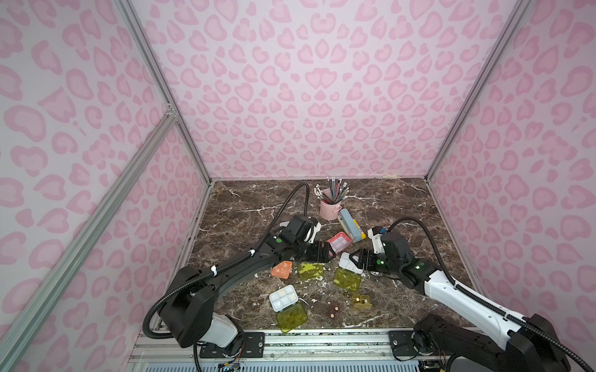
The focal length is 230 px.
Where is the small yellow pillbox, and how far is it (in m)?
(362, 302), 0.824 m
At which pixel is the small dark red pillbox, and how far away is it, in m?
(335, 309), 0.817 m
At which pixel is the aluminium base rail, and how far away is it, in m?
(361, 345), 0.764 m
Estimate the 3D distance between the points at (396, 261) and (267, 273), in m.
0.48
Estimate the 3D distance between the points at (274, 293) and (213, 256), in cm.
30.8
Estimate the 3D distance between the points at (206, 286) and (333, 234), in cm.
65.3
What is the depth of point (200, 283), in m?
0.46
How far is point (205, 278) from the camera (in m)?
0.46
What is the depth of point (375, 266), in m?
0.73
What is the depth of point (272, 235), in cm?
62.6
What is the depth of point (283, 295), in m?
0.85
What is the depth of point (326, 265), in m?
0.93
